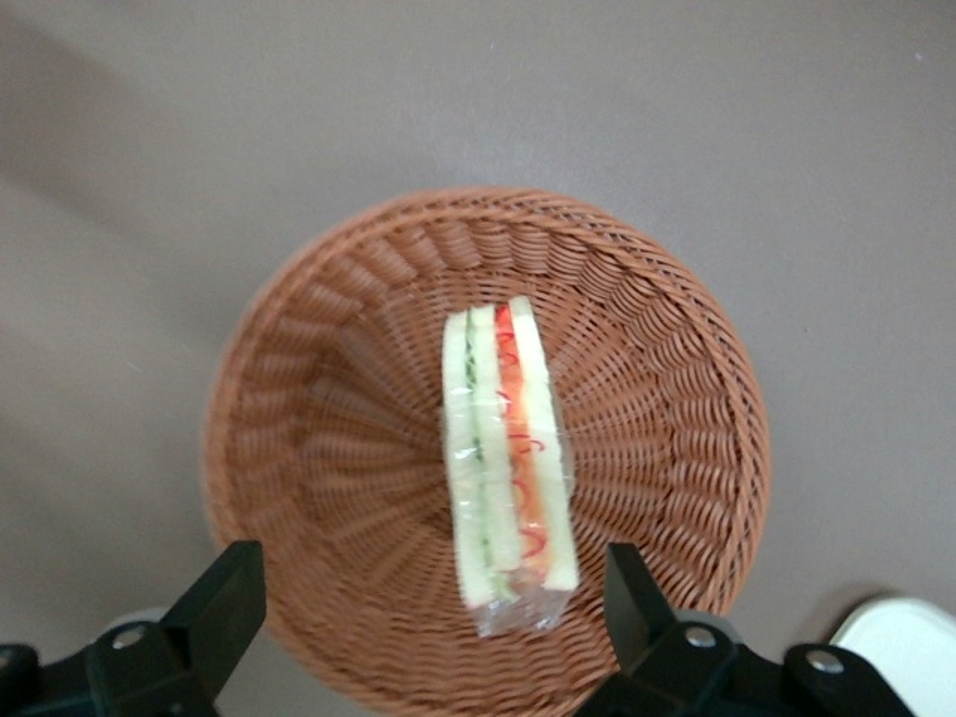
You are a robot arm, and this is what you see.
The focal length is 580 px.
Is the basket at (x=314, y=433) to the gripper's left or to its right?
left

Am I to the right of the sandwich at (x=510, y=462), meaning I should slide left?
nope

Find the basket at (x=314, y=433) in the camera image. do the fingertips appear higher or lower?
lower

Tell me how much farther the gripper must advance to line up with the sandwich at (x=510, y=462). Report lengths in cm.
approx. 8.6 centimetres

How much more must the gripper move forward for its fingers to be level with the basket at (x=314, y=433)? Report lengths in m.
approx. 0.179 metres

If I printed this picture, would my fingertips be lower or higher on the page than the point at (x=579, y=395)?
lower

